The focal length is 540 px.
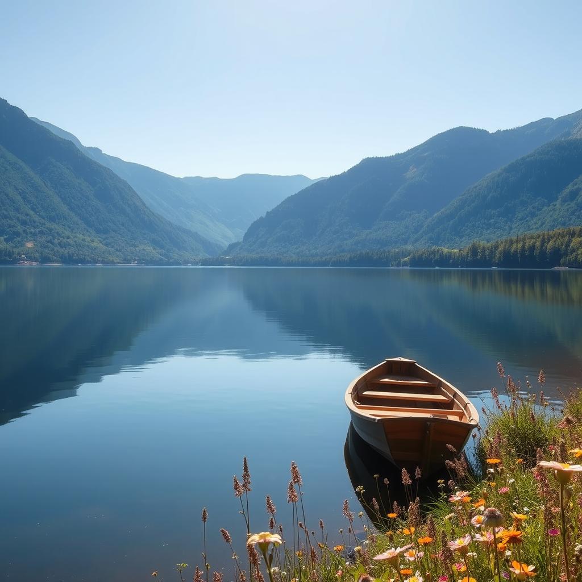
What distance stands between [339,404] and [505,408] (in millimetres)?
7604

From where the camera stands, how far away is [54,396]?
2153 cm

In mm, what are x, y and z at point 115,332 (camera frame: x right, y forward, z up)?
(-13222, 40281, -3097)

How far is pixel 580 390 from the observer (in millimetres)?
16453

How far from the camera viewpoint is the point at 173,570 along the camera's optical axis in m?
8.98

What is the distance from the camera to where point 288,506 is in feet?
38.2

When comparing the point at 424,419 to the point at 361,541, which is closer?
the point at 361,541

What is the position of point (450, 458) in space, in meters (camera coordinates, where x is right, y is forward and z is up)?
(3.54, 11.90, -3.72)

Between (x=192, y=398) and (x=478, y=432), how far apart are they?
1144cm

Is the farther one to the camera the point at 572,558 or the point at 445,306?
the point at 445,306

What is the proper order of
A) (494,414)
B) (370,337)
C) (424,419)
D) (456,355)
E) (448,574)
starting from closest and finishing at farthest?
(448,574), (424,419), (494,414), (456,355), (370,337)

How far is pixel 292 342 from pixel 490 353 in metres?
12.9

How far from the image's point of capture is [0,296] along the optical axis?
67312mm

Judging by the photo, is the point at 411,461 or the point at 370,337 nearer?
the point at 411,461

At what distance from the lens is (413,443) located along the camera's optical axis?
11.6 metres

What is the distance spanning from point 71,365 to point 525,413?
23.0 metres

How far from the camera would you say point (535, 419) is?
12.7 meters

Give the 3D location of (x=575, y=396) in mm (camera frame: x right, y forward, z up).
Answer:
(8825, 16625, -3288)

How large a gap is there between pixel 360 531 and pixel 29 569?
5.85 metres

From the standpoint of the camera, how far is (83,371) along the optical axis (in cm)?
2641

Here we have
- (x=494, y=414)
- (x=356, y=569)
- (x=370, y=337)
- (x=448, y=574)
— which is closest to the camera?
(x=448, y=574)

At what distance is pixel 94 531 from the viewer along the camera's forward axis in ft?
34.2

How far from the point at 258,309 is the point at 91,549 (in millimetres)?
49213
